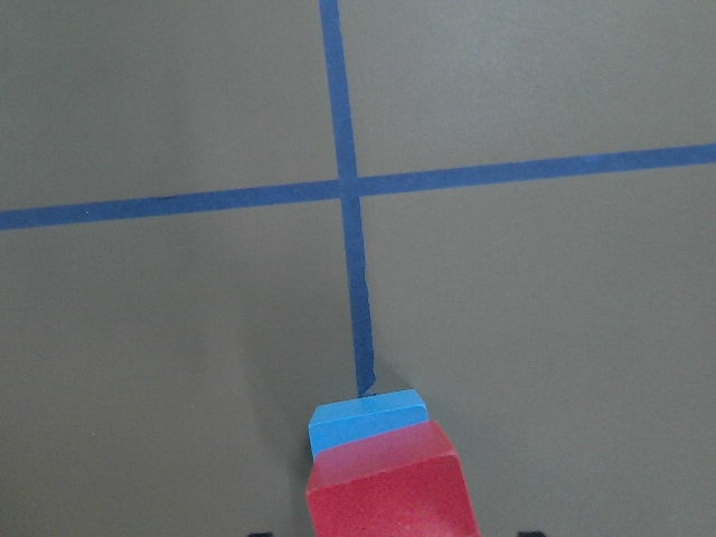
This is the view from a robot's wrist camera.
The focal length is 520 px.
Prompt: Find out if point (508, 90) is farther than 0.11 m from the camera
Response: yes

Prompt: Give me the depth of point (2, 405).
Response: Estimated at 0.264 m.

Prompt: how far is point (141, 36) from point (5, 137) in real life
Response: It comes to 0.089 m.

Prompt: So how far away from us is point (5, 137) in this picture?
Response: Around 0.273 m.

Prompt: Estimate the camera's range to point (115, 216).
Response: 0.270 m from the camera.

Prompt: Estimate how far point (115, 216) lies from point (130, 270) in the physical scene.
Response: I'd say 0.029 m.

